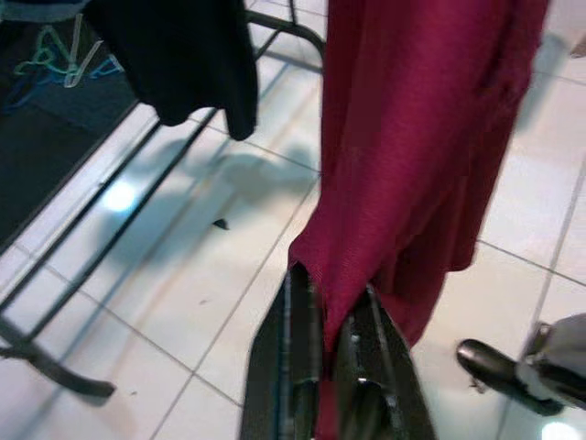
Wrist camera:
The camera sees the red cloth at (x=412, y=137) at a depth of 68 mm.
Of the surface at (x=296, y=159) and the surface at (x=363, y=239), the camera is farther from the surface at (x=296, y=159).
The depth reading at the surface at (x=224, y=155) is 1002 mm.
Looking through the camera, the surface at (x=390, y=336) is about 72 mm away.
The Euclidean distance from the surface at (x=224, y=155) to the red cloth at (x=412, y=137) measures 971 mm.
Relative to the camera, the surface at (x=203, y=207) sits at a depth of 934 mm.
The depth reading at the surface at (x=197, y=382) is 750 mm.
